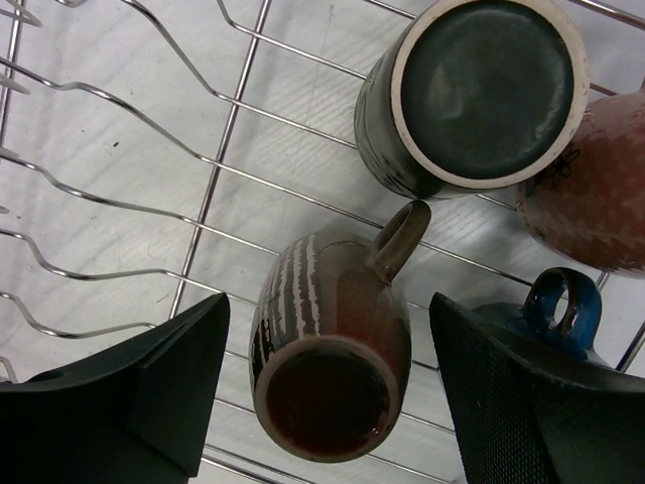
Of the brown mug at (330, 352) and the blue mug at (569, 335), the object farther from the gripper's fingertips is the blue mug.
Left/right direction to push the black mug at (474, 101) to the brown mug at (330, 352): left.
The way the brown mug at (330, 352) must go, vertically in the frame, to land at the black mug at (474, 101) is up.
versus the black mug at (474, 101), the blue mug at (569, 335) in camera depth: farther
